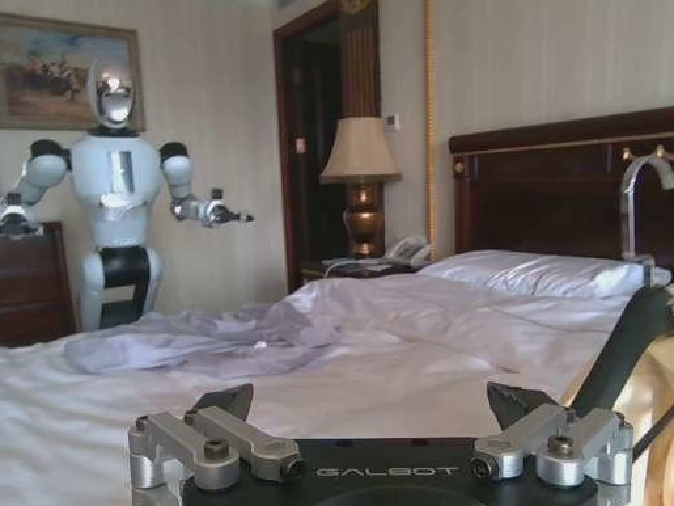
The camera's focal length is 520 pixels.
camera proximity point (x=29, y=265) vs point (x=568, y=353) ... Point (x=568, y=353).
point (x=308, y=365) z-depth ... 1.14 m.
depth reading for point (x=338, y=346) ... 1.21 m.
